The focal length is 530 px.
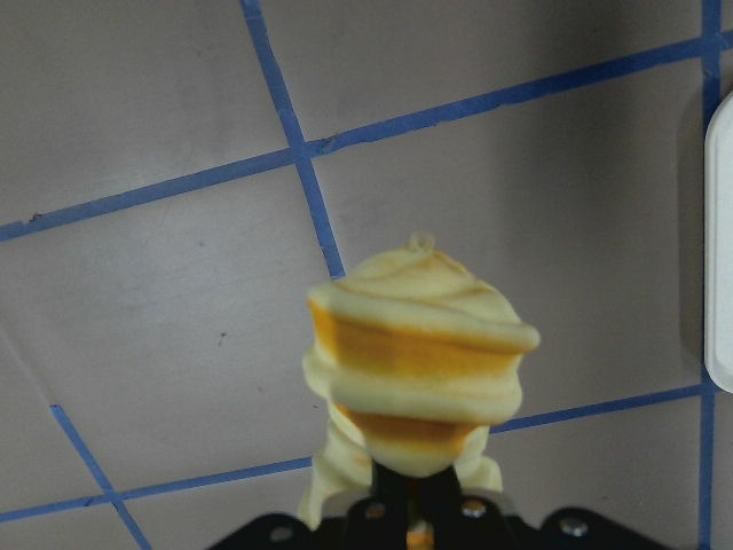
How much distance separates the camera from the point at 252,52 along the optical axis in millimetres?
298

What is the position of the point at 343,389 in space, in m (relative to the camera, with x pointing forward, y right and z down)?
(0.120, -0.006, 0.026)

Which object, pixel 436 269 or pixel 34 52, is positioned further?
pixel 34 52

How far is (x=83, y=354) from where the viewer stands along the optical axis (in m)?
0.390

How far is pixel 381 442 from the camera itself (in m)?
0.122

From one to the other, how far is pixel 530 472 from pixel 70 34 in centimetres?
43.8

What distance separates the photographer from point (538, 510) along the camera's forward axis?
446mm

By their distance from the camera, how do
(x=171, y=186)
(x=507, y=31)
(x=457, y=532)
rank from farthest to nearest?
(x=171, y=186)
(x=507, y=31)
(x=457, y=532)

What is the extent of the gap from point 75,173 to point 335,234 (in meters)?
0.166

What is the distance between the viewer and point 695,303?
1.176ft

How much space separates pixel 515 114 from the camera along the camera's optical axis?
0.309 meters

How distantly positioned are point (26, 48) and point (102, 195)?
0.090 metres

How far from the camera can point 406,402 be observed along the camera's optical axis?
12.0 cm

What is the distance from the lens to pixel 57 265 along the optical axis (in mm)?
359

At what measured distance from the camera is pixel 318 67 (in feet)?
0.986

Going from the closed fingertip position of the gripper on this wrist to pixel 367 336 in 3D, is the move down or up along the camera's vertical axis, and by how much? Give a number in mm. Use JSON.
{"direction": "up", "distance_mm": 44}

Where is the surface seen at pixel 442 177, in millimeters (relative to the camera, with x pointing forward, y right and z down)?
(326, 45, -60)

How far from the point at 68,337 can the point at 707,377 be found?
18.22 inches

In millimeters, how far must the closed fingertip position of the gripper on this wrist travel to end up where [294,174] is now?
214

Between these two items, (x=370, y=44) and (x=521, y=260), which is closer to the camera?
(x=370, y=44)

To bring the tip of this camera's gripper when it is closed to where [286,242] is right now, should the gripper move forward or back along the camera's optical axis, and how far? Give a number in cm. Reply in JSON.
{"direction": "forward", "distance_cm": 18.7}

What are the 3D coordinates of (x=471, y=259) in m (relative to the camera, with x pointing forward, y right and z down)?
(0.349, 0.067, -0.010)

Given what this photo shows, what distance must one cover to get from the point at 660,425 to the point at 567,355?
101 mm

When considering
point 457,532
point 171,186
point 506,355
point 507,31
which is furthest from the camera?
point 171,186

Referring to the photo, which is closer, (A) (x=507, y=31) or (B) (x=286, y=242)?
(A) (x=507, y=31)

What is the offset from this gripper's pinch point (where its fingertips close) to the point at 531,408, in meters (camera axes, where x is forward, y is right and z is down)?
(0.240, 0.111, 0.043)
